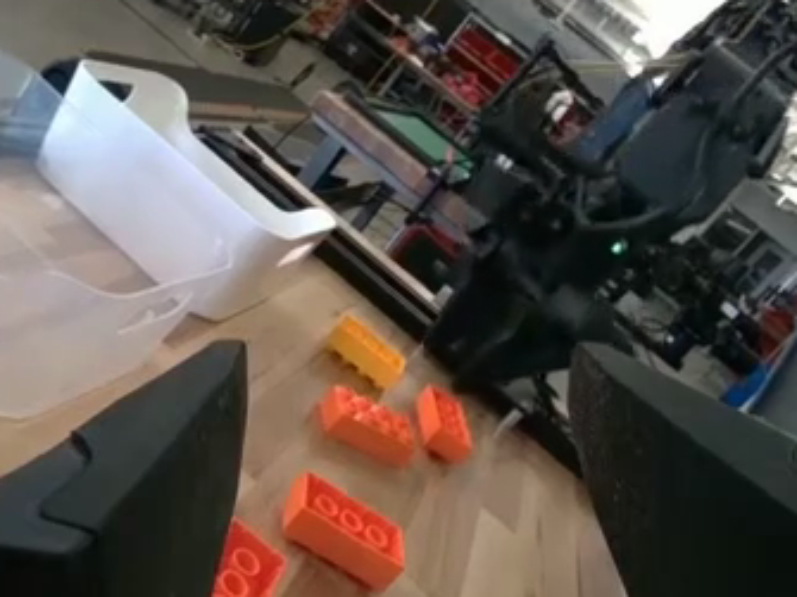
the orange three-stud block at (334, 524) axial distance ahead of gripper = 21.5 cm
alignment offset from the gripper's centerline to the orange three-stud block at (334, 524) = left: 2.0 cm, then down: 20.4 cm
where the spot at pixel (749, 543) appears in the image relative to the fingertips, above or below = below
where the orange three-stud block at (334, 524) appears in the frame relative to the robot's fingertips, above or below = below
